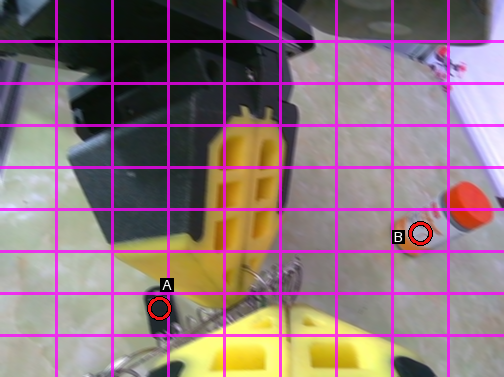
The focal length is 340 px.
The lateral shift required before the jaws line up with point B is 16.3 centimeters to the right.
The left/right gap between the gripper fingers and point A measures 10.1 centimeters to the left.
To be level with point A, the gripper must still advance 14.0 centimeters.
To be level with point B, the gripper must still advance 27.4 centimeters.
